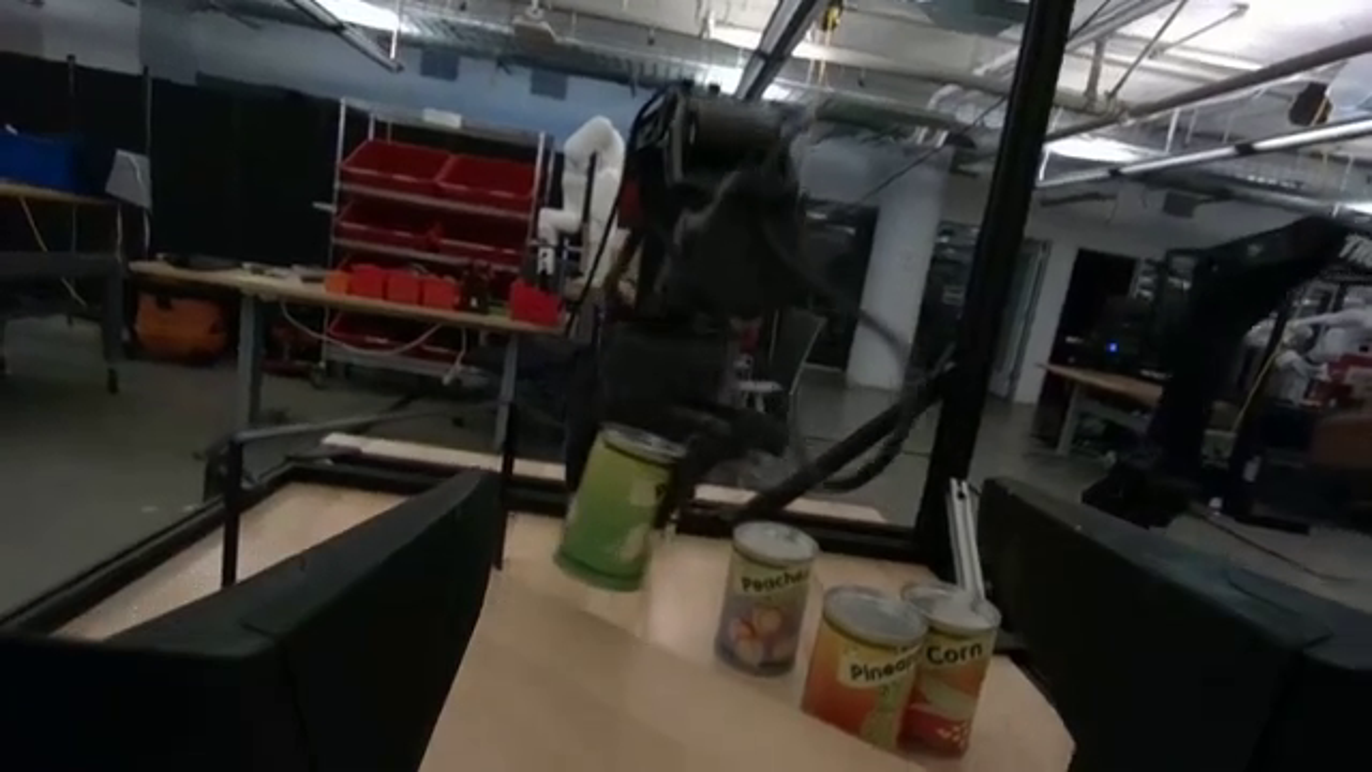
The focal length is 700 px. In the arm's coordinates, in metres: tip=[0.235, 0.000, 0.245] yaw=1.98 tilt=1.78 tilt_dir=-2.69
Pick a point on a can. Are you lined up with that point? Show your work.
Can: at (616, 509)
Where the gripper would land if lowered vertically: below the picture
Gap right in the picture ≈ -0.043 m
Gap up in the picture ≈ 0.331 m
Picture right, in the arm's axes = (cos(yaw), sin(yaw)) = (cos(1.98), sin(1.98)) = (-0.398, 0.917)
Picture up, in the arm's axes = (-sin(yaw), cos(yaw)) = (-0.917, -0.398)
Move = gap right × picture right + gap up × picture up = -0.043 × (-0.398, 0.917) + 0.331 × (-0.917, -0.398) = (-0.286, -0.171) m
New position = tip + move = (0.235, 0.000) + (-0.286, -0.171) = (-0.051, -0.171) m
Distance to move = √((-0.286)² + (-0.171)²) = 0.333 m
Lined up (within 0.02 m)? 0.333 ≥ 0.02, so no
